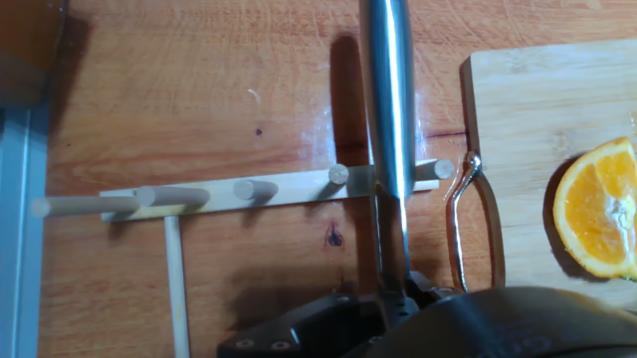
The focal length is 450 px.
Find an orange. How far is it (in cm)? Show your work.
Location: (595, 197)
Opposite edges: (595, 148), (595, 274)
Size in the image = 274 − 148 = 126 px
True size ≈ 7.2 cm
Distance = focal length × true size / size in the image = 450 × 7.2 / 126 = 25.7 cm
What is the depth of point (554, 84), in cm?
28.6
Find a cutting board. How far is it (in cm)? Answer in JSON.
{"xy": [551, 93], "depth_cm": 28.6}
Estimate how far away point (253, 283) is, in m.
0.296
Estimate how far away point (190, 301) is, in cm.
29.5
